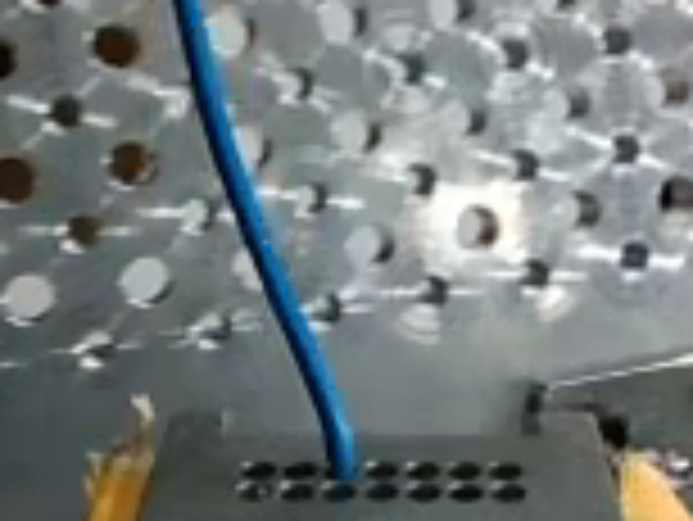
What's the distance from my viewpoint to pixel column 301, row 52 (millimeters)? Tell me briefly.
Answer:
Approximately 238 millimetres.
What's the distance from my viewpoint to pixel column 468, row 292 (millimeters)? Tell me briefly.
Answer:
Approximately 248 millimetres.
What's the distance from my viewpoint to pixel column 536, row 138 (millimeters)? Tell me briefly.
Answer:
Approximately 249 millimetres.
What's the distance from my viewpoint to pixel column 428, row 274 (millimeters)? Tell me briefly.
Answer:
Approximately 246 millimetres.
